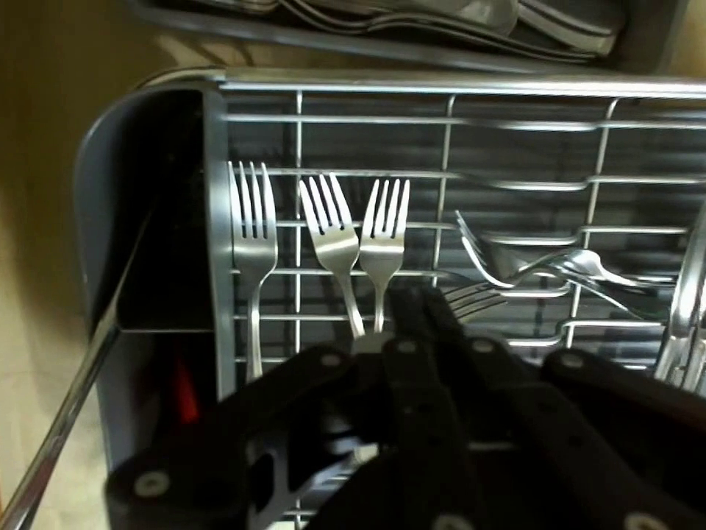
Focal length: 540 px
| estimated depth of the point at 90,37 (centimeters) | 33 |
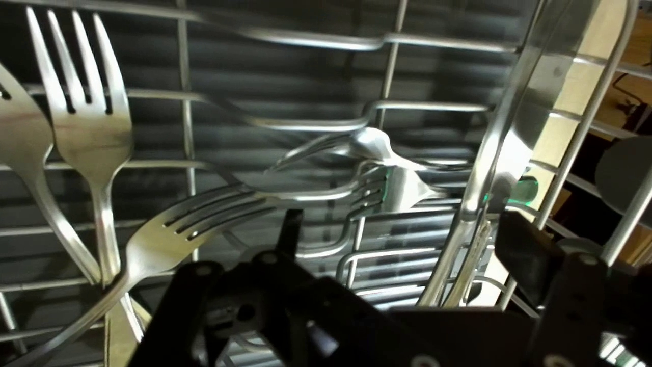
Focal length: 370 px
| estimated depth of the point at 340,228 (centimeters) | 23 |
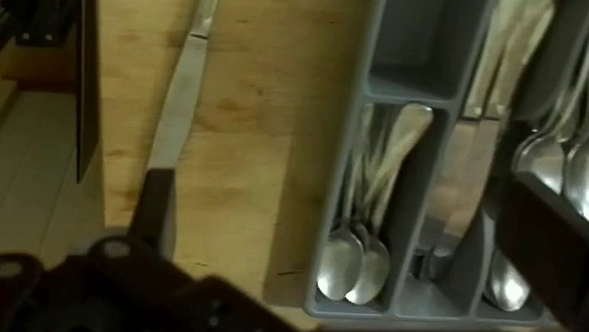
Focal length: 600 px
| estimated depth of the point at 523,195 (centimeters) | 16 |
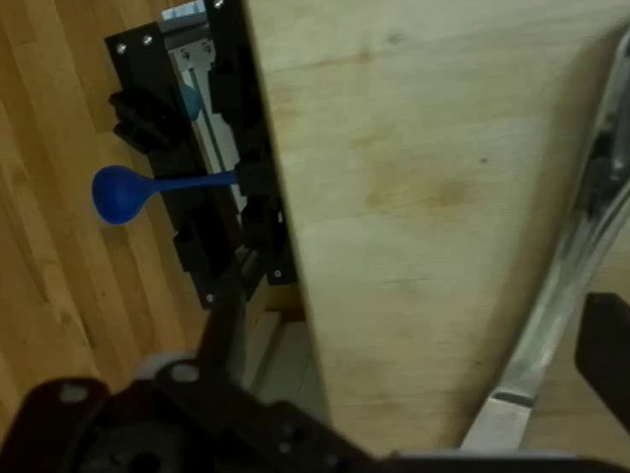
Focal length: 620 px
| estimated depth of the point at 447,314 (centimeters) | 20 |
